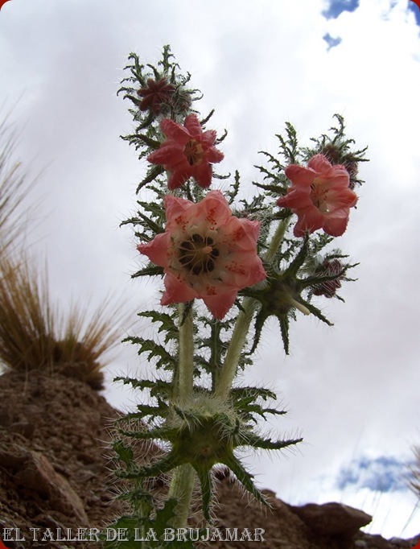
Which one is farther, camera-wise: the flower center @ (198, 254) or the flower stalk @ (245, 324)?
the flower stalk
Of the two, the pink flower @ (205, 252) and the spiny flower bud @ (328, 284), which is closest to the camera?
the pink flower
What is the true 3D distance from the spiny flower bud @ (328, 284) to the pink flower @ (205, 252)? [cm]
approx. 8.3 cm
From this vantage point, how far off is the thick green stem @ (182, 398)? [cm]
approx. 31.5 cm
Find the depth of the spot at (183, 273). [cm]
approx. 28.2 cm
